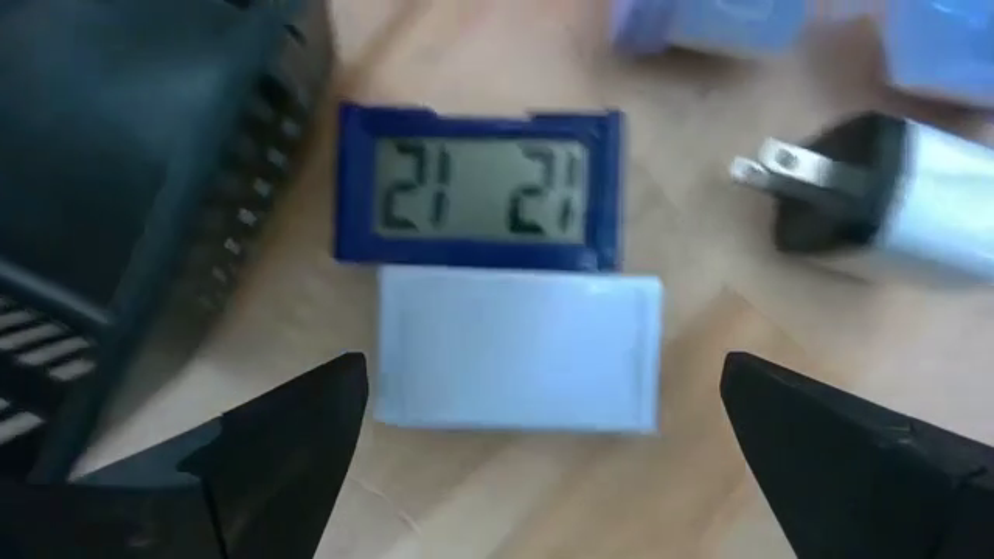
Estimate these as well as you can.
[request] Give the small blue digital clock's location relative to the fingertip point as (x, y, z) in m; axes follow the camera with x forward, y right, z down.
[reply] -0.002, -0.014, -0.038
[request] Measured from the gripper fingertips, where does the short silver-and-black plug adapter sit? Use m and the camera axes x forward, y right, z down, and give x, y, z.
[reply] -0.016, 0.062, -0.037
